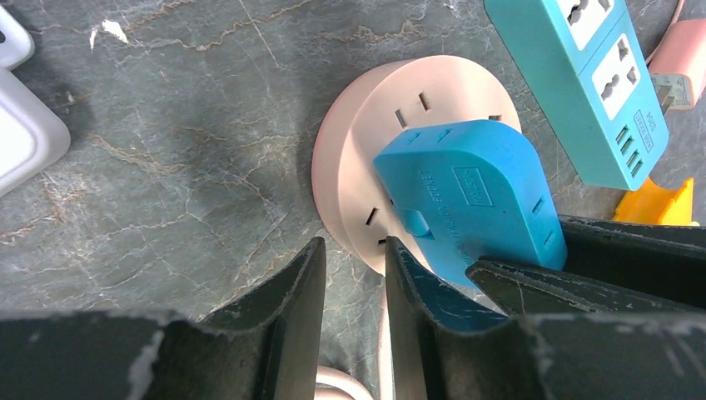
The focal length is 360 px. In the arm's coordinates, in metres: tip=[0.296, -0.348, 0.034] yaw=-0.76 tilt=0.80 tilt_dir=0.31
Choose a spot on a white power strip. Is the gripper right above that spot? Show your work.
White power strip: pixel (35, 139)
Spot straight below the gripper: (354, 245)
Offset right in the image ≈ -0.095 m
Offset up in the image ≈ 0.045 m
Image right, in the arm's axes = (cos(yaw), sin(yaw)) = (cos(-0.76), sin(-0.76)) = (0.725, -0.689)
Image up, in the arm's axes = (-sin(yaw), cos(yaw)) = (0.689, 0.725)
Move = offset right · image right + offset up · image up = -0.095 · (0.725, -0.689) + 0.045 · (0.689, 0.725) = (-0.038, 0.098) m
Goal = tip + move = (0.296, -0.348) + (-0.038, 0.098) = (0.258, -0.250) m
Distance to move = √((-0.038)² + 0.098²) = 0.105 m
Lined up (within 0.02 m)? 0.105 ≥ 0.02, so no
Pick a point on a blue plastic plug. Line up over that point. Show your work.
Blue plastic plug: pixel (459, 170)
Spot straight below the gripper: (354, 245)
Offset right in the image ≈ 0.009 m
Offset up in the image ≈ 0.035 m
Image right, in the arm's axes = (cos(yaw), sin(yaw)) = (cos(-0.76), sin(-0.76)) = (0.725, -0.689)
Image up, in the arm's axes = (-sin(yaw), cos(yaw)) = (0.689, 0.725)
Move = offset right · image right + offset up · image up = 0.009 · (0.725, -0.689) + 0.035 · (0.689, 0.725) = (0.031, 0.019) m
Goal = tip + move = (0.296, -0.348) + (0.031, 0.019) = (0.327, -0.329) m
Distance to move = √(0.031² + 0.019²) = 0.036 m
Lined up to begin with (within 0.02 m)? 0.036 ≥ 0.02, so no
